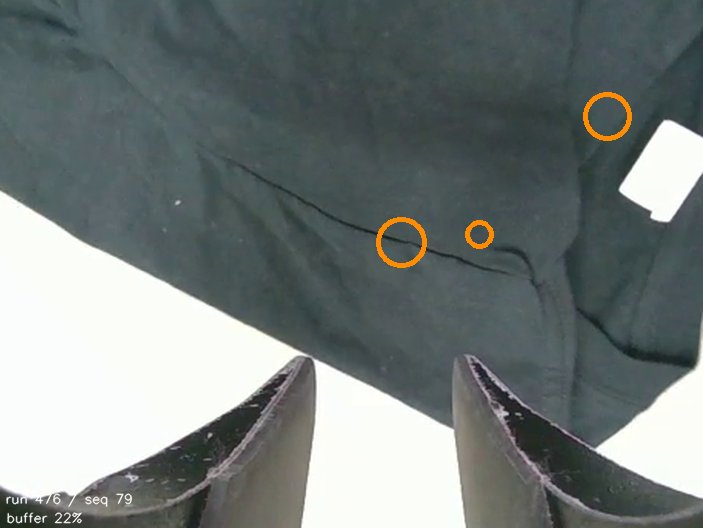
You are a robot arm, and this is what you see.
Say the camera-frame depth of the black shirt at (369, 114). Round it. 24 cm.
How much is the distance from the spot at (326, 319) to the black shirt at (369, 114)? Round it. 9 cm.
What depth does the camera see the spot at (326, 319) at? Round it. 27 cm.
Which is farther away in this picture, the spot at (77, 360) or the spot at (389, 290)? The spot at (77, 360).
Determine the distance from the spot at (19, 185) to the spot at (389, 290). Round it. 18 cm.
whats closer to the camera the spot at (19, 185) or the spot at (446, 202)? The spot at (446, 202).
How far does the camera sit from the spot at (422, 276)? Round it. 25 cm.
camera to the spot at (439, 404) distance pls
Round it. 27 cm.
